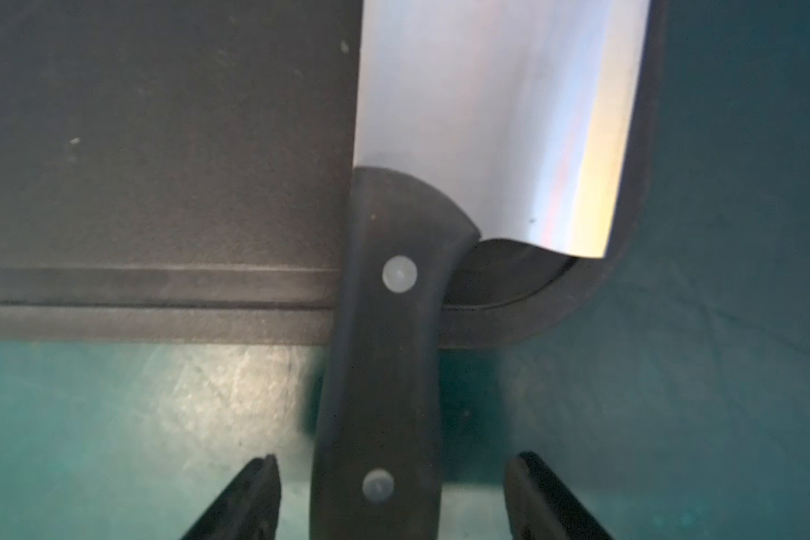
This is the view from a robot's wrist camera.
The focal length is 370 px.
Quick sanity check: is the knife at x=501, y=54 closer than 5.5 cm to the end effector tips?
No

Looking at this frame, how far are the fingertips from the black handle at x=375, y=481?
11 mm

